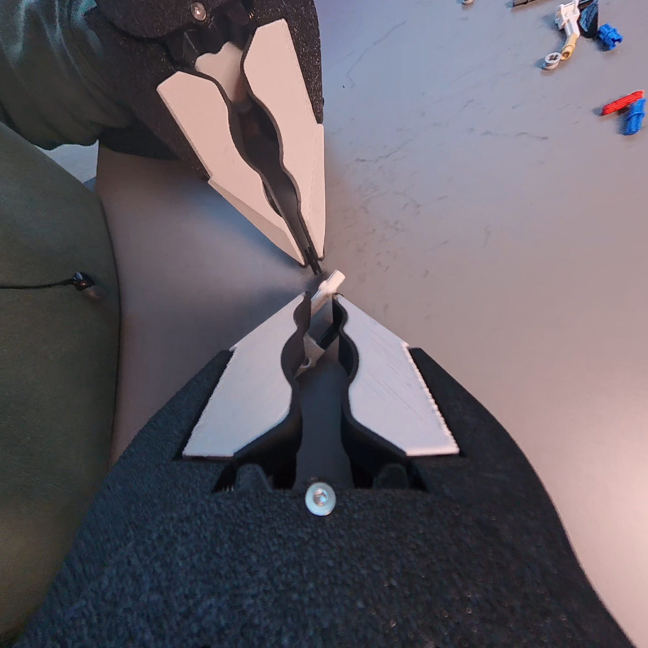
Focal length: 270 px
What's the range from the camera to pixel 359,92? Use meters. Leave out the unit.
0.199

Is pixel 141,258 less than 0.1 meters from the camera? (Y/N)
N

